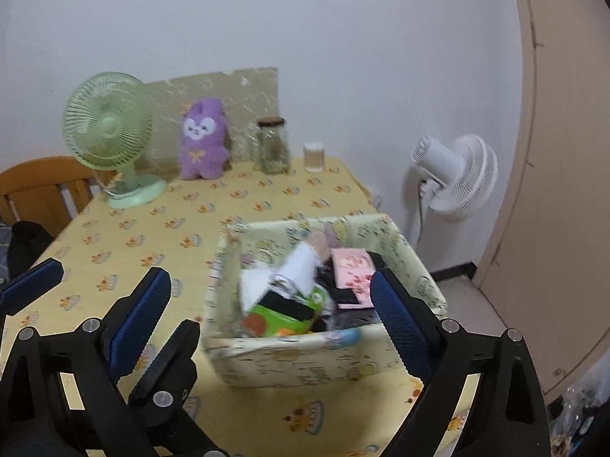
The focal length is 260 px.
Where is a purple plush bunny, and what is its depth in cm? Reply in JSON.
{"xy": [203, 150], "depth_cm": 66.2}
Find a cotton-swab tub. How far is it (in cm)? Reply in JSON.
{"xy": [313, 157], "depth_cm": 67.3}
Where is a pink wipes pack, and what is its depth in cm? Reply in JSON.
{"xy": [350, 273], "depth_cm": 23.5}
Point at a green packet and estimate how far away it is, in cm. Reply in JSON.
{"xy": [284, 316], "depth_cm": 21.1}
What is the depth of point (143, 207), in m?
0.570
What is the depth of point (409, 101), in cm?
72.1
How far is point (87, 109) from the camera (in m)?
0.420
